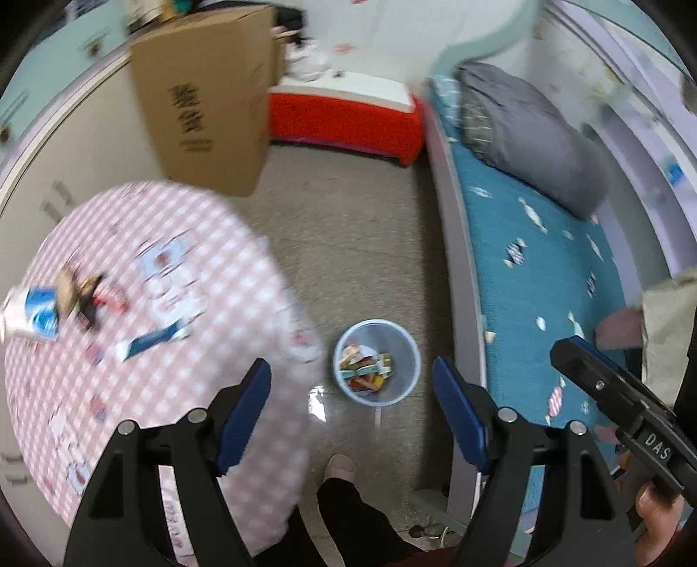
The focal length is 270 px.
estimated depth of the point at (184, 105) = 64.0 cm
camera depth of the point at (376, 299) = 108.2 cm
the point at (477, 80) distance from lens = 86.8 cm
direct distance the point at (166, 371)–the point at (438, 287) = 111.5 cm
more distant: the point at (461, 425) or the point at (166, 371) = The point at (166, 371)
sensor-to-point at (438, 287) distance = 116.4 cm
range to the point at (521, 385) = 59.5 cm
